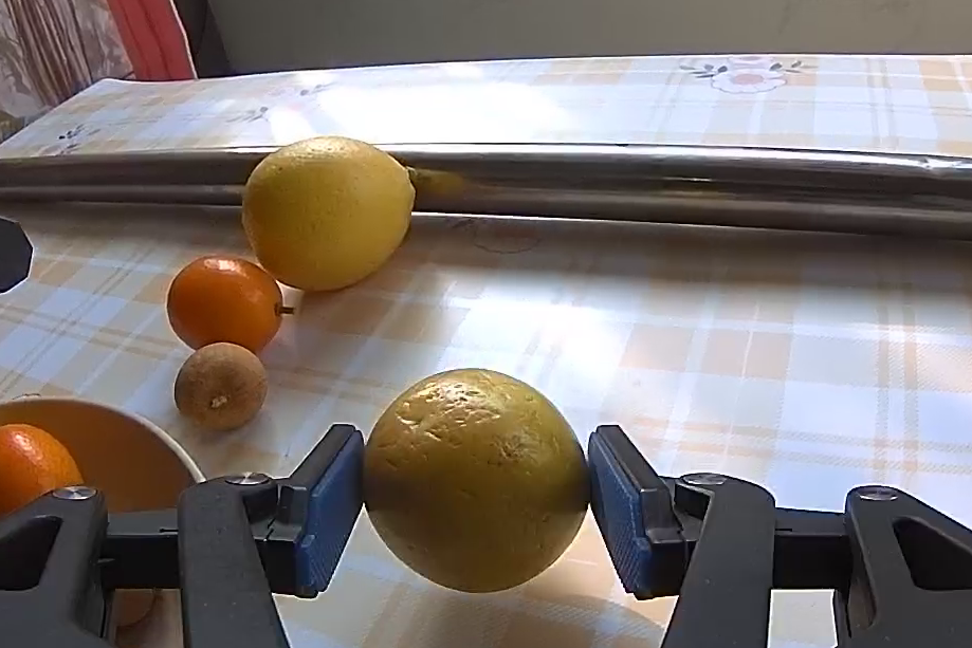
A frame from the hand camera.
Tell me how wide the dull yellow citrus is.
Answer: Around 0.041 metres across.
The table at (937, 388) to the dull yellow citrus at (474, 480), how far?
Answer: Just about 0.142 metres.
What is the depth value of the fruit bowl?
Answer: Maybe 0.208 metres.
Depth to the dull yellow citrus, please.
Answer: Roughly 0.126 metres from the viewpoint.
